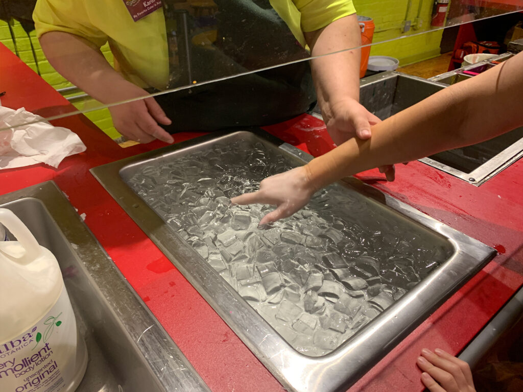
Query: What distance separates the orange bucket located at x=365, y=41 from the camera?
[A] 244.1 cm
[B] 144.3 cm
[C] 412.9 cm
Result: A
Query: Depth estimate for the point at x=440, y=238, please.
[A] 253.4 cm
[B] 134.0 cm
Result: A
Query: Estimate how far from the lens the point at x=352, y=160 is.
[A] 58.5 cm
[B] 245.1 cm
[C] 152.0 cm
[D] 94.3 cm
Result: B
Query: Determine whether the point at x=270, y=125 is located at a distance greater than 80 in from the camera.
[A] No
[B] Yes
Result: B
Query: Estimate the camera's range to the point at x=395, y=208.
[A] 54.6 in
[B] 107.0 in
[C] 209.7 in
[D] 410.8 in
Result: B
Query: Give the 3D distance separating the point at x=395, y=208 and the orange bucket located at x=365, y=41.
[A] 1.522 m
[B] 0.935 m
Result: B
